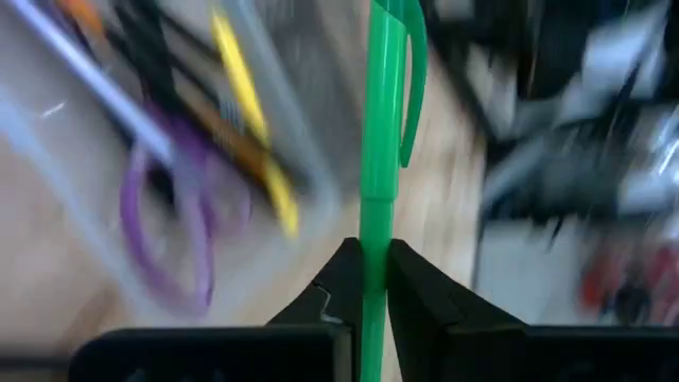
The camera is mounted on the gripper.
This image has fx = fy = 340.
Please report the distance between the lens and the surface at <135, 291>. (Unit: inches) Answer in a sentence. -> In this image, the depth of the surface at <135, 291> is roughly 6.6 inches.
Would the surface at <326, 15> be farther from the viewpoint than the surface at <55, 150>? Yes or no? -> yes
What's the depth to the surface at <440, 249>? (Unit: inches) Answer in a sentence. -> The surface at <440, 249> is at a depth of 16.4 inches.
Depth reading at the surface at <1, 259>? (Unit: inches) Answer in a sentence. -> Measured from the camera, the surface at <1, 259> is 5.4 inches away.
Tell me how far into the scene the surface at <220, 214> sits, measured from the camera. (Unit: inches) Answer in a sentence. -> Looking through the camera, the surface at <220, 214> is about 8.2 inches away.
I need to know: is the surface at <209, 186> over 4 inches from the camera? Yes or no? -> yes
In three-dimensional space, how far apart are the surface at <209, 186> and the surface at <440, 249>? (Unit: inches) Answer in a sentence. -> The real-world distance between the surface at <209, 186> and the surface at <440, 249> is approximately 11.7 inches.
